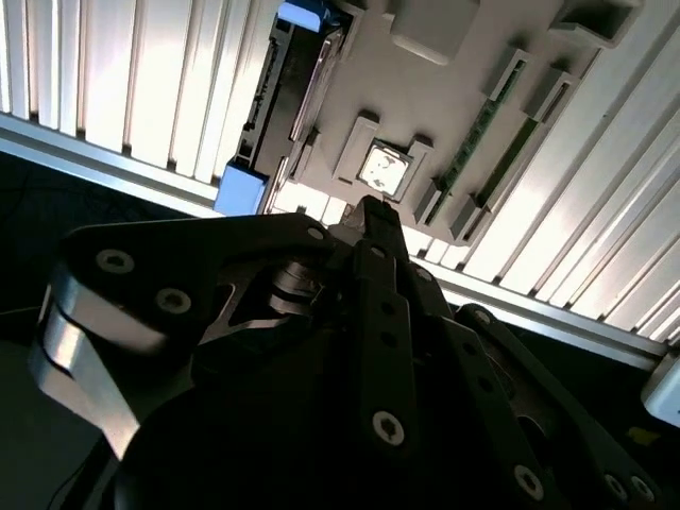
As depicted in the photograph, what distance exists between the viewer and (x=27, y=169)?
4.208ft

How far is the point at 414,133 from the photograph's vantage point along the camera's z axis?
331mm

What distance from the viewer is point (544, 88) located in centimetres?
29.9

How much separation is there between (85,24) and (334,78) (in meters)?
0.19

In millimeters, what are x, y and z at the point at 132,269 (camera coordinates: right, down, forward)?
(-39, 3, 78)

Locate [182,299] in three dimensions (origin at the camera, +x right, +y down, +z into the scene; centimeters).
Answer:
(-2.9, 0.9, 7.7)

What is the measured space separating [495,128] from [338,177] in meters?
0.13

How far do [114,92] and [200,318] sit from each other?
33.9 centimetres

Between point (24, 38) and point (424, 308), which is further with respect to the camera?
point (24, 38)

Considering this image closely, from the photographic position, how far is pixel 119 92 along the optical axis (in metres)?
0.34

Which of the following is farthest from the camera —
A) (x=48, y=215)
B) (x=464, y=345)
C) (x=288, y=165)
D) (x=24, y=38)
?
(x=48, y=215)

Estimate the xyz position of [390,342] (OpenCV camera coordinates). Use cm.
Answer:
(1.1, 1.9, 8.7)

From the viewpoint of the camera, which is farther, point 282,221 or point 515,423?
point 282,221

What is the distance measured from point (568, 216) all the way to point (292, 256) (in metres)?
0.34

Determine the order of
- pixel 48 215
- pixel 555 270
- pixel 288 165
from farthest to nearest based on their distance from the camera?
pixel 48 215 → pixel 555 270 → pixel 288 165

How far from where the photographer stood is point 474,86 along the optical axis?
1.022 feet

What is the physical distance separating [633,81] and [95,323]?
38.1cm

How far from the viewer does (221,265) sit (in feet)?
0.30

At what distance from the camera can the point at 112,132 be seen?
0.36m

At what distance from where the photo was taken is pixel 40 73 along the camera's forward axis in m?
0.33

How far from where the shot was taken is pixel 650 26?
291mm

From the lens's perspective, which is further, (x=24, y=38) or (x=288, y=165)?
(x=24, y=38)

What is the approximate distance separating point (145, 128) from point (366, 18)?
0.20m
